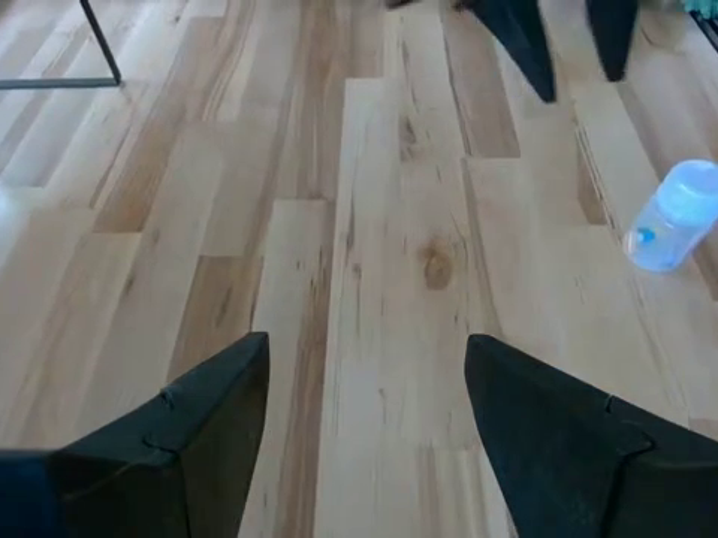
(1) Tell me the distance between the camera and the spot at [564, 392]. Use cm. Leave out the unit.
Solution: 7.8
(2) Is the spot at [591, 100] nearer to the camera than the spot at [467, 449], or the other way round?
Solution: spot at [467, 449]
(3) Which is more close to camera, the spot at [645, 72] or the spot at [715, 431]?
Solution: spot at [715, 431]
